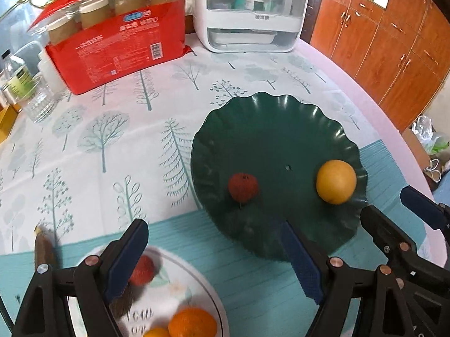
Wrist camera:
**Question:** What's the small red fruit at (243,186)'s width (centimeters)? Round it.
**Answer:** 3 centimeters

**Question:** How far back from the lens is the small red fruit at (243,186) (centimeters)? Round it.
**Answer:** 20 centimeters

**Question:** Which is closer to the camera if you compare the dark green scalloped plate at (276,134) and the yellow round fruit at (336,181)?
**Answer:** the yellow round fruit

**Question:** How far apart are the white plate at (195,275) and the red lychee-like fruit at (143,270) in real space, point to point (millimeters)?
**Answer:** 54 millimeters

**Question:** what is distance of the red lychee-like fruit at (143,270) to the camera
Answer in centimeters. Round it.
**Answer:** 16 centimeters

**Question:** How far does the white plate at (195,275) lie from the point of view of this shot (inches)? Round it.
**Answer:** 7 inches

